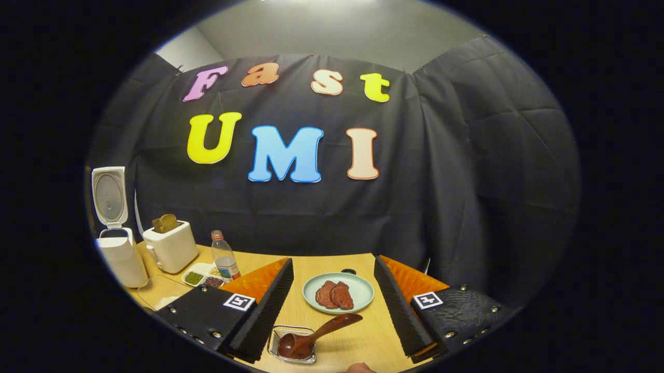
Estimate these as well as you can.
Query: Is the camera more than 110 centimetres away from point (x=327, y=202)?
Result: No.
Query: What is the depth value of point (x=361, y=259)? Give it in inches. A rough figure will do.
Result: 24 inches.
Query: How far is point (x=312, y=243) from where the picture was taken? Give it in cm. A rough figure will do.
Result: 74 centimetres.
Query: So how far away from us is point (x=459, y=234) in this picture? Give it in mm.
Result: 542 millimetres.
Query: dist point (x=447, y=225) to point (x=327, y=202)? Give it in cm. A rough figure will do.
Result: 57 centimetres.
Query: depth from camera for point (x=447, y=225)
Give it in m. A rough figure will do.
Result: 0.60 metres.
